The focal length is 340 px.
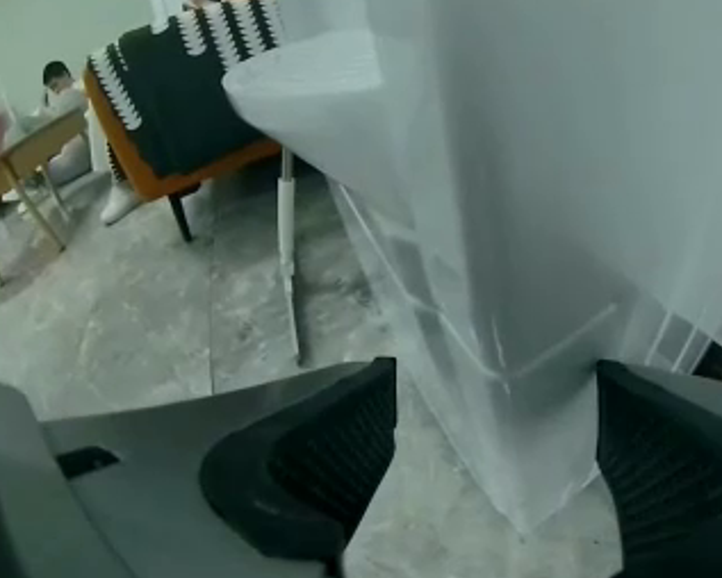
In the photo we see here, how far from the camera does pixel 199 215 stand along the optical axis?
1176 millimetres

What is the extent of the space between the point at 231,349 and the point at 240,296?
14.4 centimetres

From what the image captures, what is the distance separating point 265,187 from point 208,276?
0.407m

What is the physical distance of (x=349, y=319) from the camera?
661 mm

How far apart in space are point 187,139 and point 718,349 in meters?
1.124

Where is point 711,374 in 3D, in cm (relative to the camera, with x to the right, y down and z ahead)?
(42.0, 14.4, 29.7)

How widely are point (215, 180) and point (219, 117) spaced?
1.924 feet

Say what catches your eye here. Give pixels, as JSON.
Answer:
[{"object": "white cabinet door", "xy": [711, 67]}]

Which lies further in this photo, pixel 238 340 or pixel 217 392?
pixel 238 340

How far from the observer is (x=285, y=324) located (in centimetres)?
70.8

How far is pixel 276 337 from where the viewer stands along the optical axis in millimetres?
691

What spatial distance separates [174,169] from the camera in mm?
878

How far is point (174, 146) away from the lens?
2.730 ft

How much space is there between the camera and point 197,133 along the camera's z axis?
0.824m

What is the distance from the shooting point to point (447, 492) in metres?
0.411

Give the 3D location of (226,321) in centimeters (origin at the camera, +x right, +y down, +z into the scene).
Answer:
(-28.0, 7.3, 76.4)

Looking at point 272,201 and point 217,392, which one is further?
point 272,201
